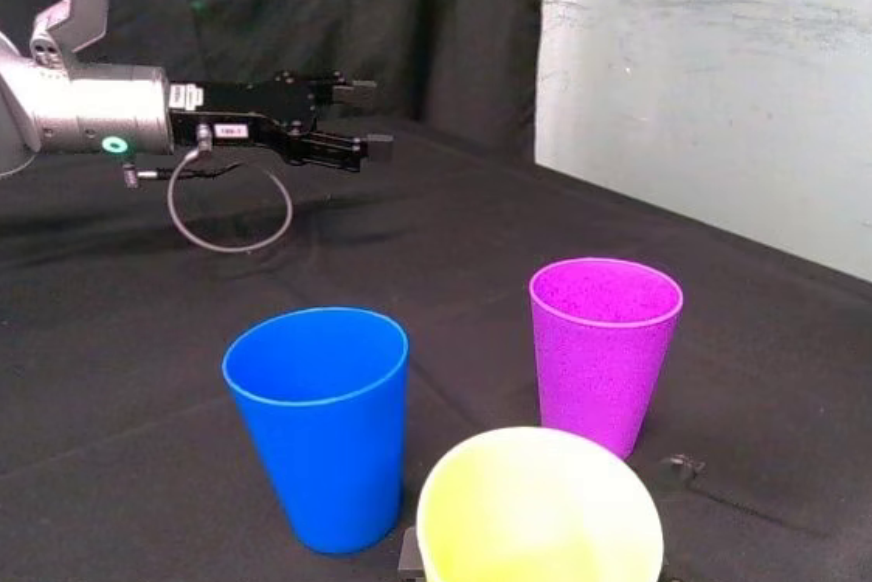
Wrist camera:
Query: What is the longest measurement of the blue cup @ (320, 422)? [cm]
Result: Approx. 9.5 cm.
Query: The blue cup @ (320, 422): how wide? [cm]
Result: Approx. 5.3 cm.
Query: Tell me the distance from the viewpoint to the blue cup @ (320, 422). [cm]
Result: Approx. 19.1 cm.
